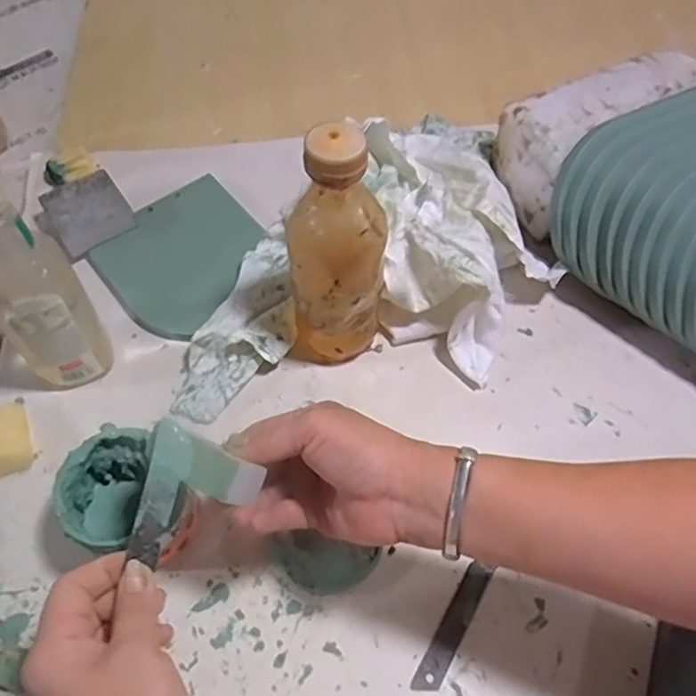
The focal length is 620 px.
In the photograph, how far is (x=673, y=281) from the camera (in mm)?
490

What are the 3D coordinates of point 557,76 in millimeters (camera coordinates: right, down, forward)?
(268, -347, 788)

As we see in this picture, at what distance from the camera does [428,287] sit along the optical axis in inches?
20.04

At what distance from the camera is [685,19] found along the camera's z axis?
849mm

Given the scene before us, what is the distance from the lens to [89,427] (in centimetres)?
50.7

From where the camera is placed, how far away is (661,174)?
48.4cm

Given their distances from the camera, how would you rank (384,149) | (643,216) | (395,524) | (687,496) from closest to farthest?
1. (687,496)
2. (395,524)
3. (643,216)
4. (384,149)

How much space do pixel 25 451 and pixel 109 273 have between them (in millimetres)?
180

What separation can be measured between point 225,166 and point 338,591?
1.415 feet

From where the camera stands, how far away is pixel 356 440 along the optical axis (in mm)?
334

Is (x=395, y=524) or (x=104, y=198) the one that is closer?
(x=395, y=524)

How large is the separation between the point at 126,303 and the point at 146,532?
0.905 feet

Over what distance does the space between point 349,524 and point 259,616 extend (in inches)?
5.39

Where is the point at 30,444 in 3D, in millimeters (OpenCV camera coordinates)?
(-252, 77, 489)

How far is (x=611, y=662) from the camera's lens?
40.5cm

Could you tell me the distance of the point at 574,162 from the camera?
1.711 feet

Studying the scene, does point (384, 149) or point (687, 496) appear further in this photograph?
point (384, 149)

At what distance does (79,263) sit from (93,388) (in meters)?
0.145

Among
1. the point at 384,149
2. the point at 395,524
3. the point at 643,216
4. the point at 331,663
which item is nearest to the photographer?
the point at 395,524

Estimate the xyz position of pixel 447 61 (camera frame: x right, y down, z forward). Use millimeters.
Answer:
(127, -365, 786)

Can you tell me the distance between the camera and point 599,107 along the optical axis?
0.560m

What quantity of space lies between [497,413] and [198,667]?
11.42 inches

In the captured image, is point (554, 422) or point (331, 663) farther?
point (554, 422)
